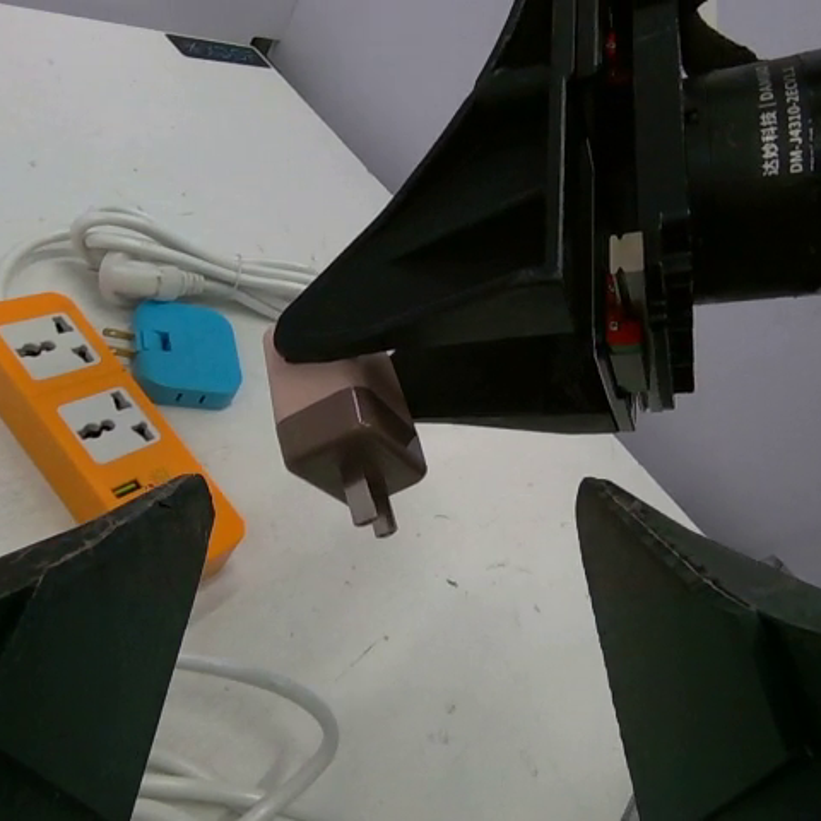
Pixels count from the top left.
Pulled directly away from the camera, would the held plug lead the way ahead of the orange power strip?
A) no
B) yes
A)
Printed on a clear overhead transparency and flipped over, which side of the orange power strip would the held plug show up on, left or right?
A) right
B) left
B)
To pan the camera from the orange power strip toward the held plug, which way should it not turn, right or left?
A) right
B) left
B)
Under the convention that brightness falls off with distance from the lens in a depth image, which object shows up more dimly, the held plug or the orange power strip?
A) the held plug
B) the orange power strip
B)
